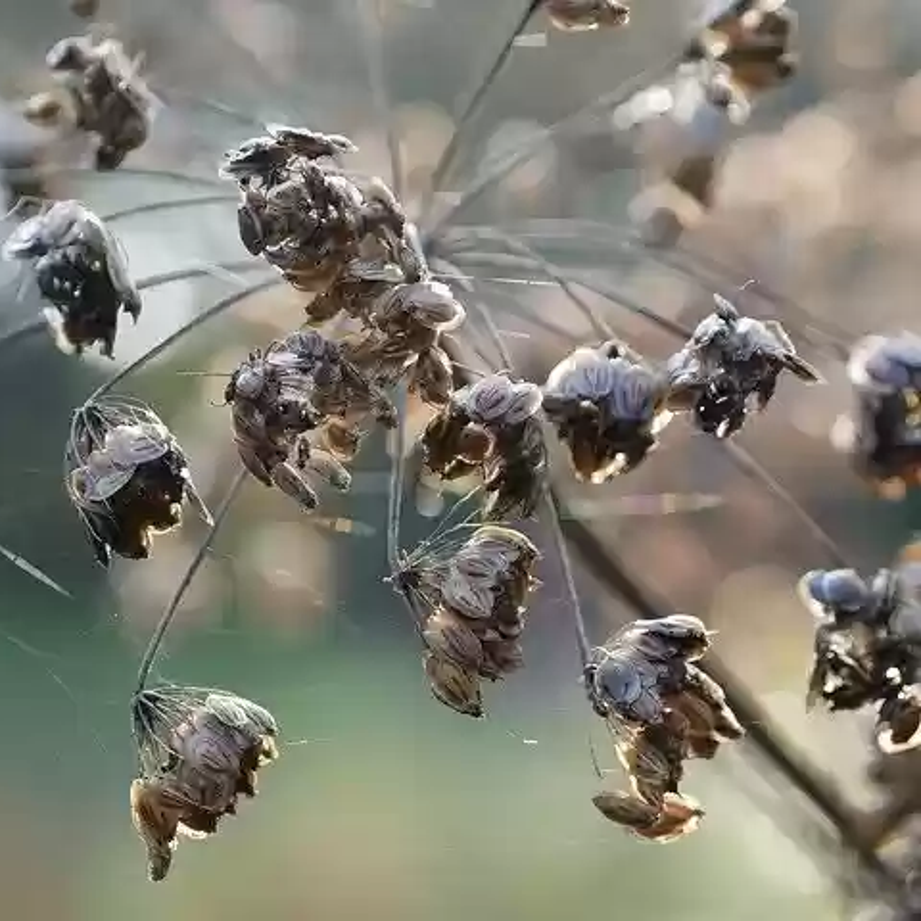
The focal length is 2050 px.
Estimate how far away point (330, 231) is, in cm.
15.6
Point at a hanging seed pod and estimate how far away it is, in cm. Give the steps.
Pixel: (192, 764)
Opposite edges: (150, 877), (225, 691)
Span in the image = √((225 - 150)² + (877 - 691)²) = 201 px
Real span ≈ 1.6 cm
Depth = focal length · real span / span in the image = 2050 · 1.6 / 201 = 16.3 cm
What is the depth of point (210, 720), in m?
0.164
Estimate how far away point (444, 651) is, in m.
0.158
